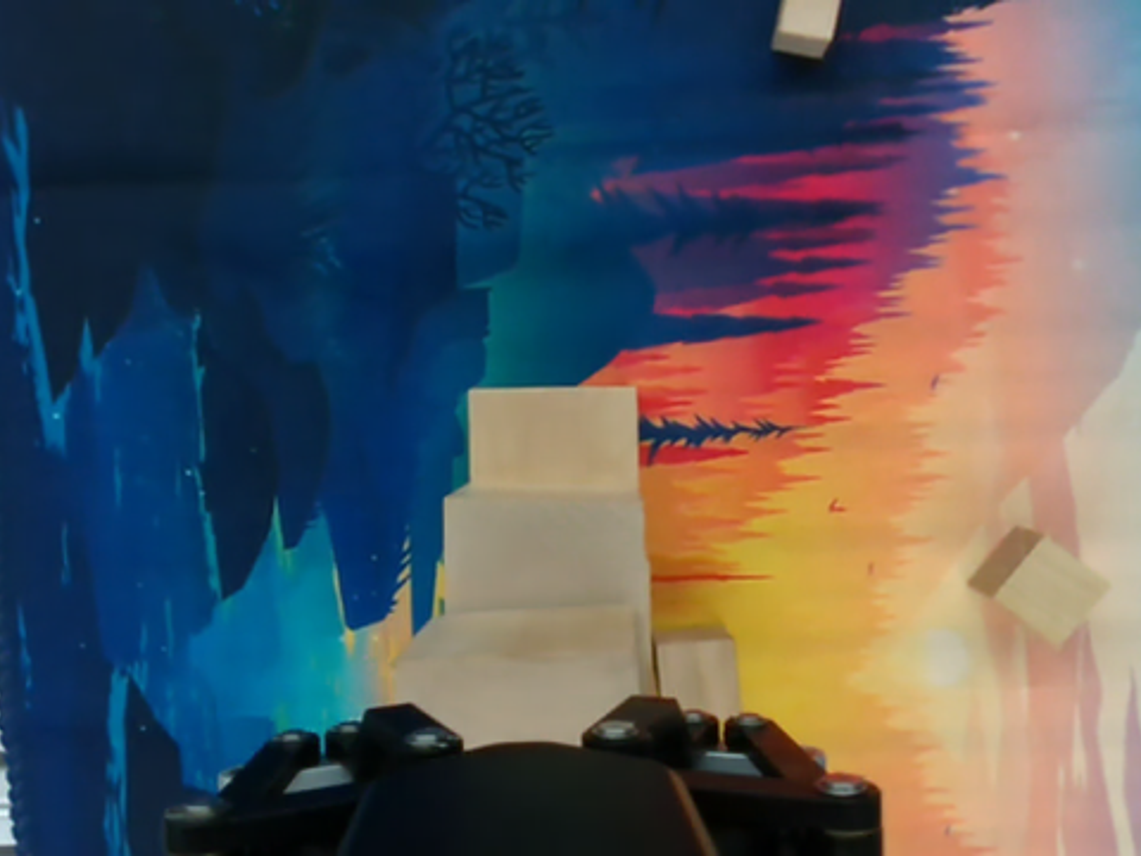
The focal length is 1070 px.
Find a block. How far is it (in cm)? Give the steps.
Location: (550, 436)
Edge pixels: (469, 439), (635, 439)
Span in pixels = 635 − 469 = 166 px
Actual span ≈ 5.8 cm
Distance = focal length × actual span ÷ span in pixels = 1070 × 5.8 ÷ 166 = 37.4 cm
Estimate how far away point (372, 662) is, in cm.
44.1
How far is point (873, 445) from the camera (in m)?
0.423
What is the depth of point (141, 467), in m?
0.446
